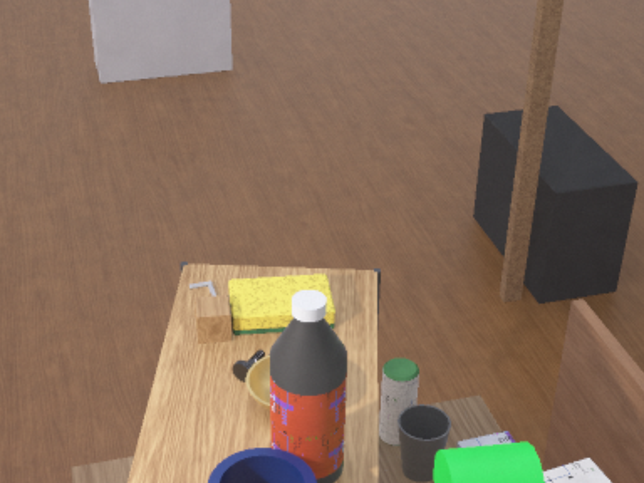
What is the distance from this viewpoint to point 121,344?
2.852 m

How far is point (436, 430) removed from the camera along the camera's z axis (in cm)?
158.4

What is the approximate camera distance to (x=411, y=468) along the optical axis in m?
1.562

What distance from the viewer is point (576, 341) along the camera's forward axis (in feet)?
5.591

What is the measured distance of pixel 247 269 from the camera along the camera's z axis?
52.11 inches

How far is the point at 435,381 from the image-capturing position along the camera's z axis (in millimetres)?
2747

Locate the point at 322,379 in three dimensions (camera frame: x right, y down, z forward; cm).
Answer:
(0.1, 12.0, 94.5)

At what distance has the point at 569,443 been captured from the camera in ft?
5.827

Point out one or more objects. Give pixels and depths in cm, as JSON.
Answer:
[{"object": "sponge", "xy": [272, 302], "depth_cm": 122.1}, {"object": "can", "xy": [396, 396], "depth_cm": 158.1}]

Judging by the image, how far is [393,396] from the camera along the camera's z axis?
5.193ft
